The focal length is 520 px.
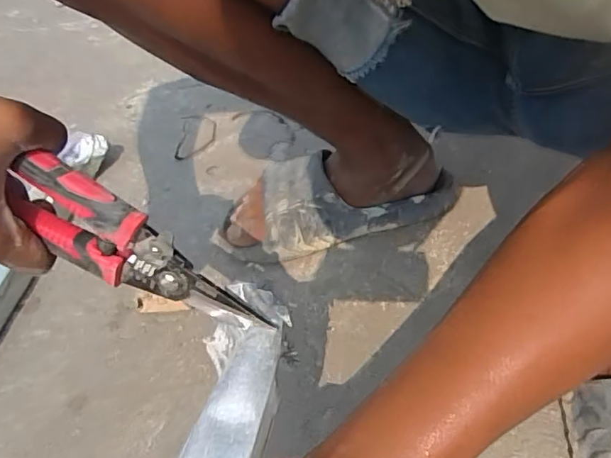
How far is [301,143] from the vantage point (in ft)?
2.362

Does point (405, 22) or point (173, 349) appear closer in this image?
point (405, 22)

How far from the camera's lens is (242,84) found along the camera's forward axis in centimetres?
39.5

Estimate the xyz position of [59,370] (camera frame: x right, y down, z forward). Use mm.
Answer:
(-218, 126, 482)

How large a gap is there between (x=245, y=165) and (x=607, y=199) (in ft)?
1.634

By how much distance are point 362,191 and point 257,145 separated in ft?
0.765

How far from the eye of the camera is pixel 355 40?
0.342 metres

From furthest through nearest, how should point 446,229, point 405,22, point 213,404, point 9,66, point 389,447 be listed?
1. point 9,66
2. point 446,229
3. point 405,22
4. point 213,404
5. point 389,447

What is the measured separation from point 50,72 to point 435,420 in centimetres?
91.8

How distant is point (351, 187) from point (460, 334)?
0.295 m

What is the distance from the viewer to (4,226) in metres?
0.294

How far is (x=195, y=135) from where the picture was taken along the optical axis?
2.395ft

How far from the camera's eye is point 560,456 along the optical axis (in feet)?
1.265

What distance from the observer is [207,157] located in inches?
27.36

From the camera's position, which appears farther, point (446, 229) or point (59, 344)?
point (446, 229)

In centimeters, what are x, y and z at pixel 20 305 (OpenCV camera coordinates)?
(-27.9, 7.6, 53.5)

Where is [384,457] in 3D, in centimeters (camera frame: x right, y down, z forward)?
(3.5, 10.1, 22.7)

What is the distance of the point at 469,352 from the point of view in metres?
0.239

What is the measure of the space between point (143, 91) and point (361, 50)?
0.577m

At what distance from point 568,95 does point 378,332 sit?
25.7 cm

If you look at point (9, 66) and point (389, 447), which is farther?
point (9, 66)

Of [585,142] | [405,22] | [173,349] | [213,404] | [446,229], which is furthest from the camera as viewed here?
[446,229]

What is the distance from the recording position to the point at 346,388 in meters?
0.444
